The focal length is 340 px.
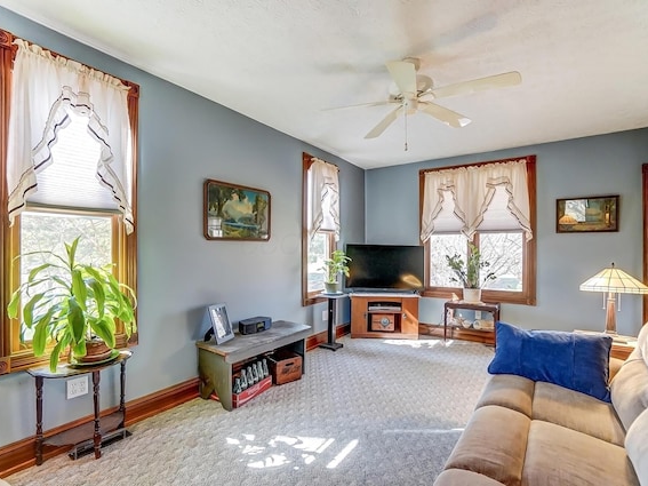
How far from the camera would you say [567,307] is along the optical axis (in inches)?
169

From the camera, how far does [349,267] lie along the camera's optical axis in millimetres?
5067

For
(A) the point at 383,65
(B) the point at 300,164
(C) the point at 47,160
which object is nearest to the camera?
(C) the point at 47,160

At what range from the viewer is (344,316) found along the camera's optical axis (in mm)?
5214

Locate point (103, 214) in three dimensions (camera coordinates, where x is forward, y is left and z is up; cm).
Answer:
(237, 157, 20)

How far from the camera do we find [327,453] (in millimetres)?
2172

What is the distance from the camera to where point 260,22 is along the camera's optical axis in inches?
80.5

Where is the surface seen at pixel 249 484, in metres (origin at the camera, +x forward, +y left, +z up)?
(1.86, 0.41, -1.33)

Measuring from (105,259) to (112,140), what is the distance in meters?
0.85

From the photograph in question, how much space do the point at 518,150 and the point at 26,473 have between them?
18.6ft

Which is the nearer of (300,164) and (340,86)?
(340,86)

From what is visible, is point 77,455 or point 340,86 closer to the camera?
point 77,455

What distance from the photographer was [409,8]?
6.33ft

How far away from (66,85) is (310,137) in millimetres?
2578

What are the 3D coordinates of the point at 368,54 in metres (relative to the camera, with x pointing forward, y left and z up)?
(2.37, -0.30, 1.30)

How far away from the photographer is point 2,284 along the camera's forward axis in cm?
188

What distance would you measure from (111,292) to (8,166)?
0.90 metres

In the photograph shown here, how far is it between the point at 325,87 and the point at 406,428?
2.73 meters

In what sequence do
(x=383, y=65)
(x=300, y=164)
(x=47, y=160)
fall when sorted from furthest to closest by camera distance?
(x=300, y=164) > (x=383, y=65) > (x=47, y=160)

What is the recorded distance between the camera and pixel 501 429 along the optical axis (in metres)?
1.58

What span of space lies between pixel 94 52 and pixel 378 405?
3.40 m

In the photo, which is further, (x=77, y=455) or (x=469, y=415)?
(x=469, y=415)

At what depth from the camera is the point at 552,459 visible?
1.38 m
